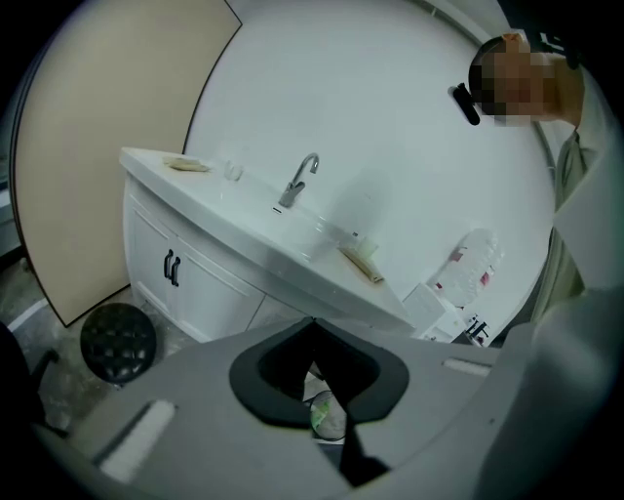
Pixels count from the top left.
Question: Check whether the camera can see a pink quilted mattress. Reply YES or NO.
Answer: NO

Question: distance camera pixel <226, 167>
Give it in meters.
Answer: about 0.615 meters

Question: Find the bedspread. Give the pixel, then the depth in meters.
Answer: No bedspread in view, so I can't say.

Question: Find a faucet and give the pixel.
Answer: <298, 186>

